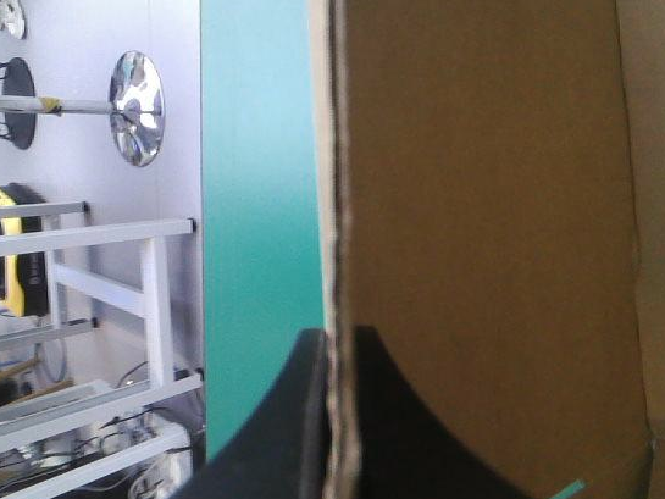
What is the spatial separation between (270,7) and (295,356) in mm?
396

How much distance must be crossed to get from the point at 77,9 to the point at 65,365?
1780mm

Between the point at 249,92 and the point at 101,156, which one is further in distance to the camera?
the point at 101,156

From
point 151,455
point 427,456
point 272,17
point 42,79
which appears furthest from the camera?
point 42,79

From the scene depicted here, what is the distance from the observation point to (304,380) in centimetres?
9.5

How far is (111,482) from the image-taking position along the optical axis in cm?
227.6

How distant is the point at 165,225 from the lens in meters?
2.172

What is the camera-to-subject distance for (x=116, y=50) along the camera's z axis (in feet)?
8.063

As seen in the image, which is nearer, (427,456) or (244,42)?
(427,456)

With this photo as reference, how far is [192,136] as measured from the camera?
6.938 feet

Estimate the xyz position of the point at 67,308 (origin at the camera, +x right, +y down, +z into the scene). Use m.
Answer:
(-1.320, 0.290, 3.059)

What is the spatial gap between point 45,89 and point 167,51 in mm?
1207

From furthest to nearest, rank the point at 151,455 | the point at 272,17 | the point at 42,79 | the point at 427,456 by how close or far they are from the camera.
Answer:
the point at 42,79, the point at 151,455, the point at 272,17, the point at 427,456

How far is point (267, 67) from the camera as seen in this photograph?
45.3 centimetres

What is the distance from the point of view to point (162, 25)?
2.177 m

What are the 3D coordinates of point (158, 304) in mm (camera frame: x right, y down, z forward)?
(-633, 198, 2216)

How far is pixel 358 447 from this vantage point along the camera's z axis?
7.9 centimetres

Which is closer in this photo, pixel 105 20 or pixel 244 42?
pixel 244 42

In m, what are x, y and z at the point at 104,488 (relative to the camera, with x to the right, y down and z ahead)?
(-0.816, 0.854, 2.239)

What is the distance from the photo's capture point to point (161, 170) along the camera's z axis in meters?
2.309

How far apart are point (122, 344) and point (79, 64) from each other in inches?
50.41

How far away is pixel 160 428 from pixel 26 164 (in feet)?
6.218

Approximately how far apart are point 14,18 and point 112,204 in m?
1.417
